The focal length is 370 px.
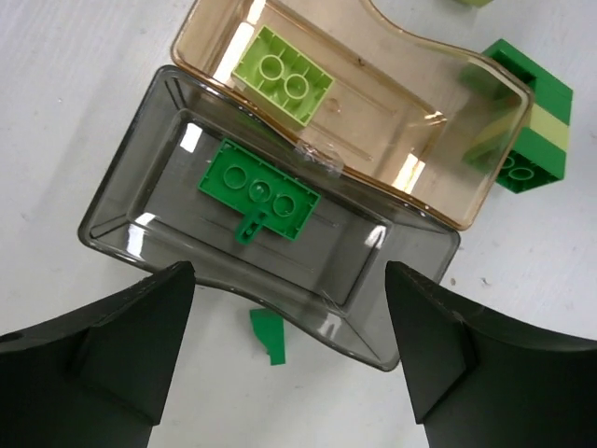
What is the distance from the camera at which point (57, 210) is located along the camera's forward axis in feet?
0.644

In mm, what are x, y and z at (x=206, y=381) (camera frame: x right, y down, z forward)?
(-60, 96, 229)

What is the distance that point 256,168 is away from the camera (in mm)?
206

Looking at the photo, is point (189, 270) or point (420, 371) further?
point (189, 270)

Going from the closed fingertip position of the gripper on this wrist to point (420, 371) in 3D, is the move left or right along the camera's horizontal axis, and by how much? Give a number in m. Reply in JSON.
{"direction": "right", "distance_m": 0.040}

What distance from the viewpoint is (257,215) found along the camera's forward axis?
208mm

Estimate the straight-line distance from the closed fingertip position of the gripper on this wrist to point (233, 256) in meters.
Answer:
0.080

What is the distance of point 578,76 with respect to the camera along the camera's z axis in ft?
0.865

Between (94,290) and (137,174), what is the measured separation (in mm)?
77

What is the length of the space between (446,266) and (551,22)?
204 mm

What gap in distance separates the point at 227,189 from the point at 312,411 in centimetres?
16.1

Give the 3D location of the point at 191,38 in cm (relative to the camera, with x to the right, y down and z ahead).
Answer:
(-4.5, -7.9, 15.0)

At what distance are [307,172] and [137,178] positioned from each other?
91 mm

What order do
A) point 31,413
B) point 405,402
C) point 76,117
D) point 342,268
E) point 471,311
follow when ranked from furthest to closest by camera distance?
point 405,402
point 342,268
point 76,117
point 471,311
point 31,413

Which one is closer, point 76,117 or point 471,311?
point 471,311

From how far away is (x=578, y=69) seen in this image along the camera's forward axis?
0.263 metres

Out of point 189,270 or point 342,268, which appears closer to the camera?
point 189,270

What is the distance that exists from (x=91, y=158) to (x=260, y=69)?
4.06 inches

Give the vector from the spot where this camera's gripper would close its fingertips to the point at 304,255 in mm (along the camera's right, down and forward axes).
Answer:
(8, 0, 83)

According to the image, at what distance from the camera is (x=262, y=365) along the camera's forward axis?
9.29 inches

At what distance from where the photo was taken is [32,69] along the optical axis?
0.185 m

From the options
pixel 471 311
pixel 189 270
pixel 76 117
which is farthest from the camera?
pixel 76 117

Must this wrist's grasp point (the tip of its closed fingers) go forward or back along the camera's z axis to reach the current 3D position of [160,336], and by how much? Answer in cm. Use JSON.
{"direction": "back", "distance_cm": 3.3}

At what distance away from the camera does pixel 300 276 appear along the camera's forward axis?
234mm

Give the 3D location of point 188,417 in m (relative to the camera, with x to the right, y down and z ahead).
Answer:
(-0.071, 0.119, 0.229)

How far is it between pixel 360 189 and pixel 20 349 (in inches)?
7.08

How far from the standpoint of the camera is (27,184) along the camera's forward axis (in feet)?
0.629
